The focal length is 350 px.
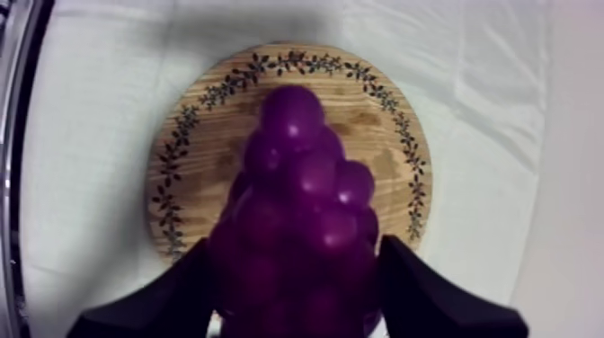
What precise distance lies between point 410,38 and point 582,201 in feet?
1.18

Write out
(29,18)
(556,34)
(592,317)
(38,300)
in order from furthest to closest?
(556,34) → (592,317) → (38,300) → (29,18)

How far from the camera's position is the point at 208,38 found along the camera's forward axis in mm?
296

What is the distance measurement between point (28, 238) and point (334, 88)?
349 mm

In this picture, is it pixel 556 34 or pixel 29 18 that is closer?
pixel 29 18

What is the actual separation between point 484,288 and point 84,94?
0.56 metres

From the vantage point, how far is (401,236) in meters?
0.38

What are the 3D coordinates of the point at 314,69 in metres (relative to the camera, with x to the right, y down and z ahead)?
(0.002, -0.097, 0.329)

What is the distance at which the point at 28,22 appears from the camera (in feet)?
0.76

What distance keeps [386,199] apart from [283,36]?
201 millimetres

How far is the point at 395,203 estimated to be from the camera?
14.82 inches

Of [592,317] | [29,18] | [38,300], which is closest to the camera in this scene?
[29,18]

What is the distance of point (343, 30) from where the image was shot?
337 mm

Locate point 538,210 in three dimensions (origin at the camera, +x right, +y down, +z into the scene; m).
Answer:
(0.359, 0.064, 0.466)

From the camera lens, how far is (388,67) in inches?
14.11

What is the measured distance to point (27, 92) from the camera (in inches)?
9.60

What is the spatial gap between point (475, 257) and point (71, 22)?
0.55 meters

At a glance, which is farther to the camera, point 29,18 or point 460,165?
point 460,165

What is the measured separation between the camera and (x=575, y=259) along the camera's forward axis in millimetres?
406

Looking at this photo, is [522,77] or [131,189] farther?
[522,77]

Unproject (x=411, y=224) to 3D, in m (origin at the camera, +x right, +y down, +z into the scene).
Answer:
(0.113, 0.061, 0.383)

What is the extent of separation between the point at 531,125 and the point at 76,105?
1.873 feet

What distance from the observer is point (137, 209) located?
295 mm
